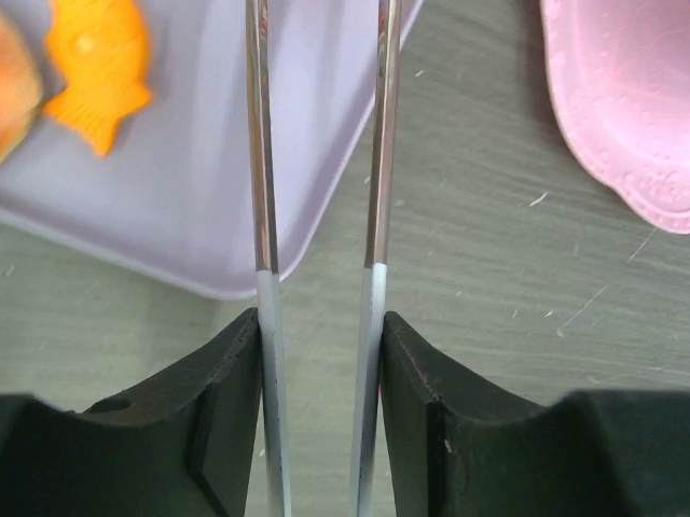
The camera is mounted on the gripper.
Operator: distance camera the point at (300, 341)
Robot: 0.239 meters.
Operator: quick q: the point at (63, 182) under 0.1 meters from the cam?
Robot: No.
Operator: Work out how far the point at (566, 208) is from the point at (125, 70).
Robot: 0.242 meters.
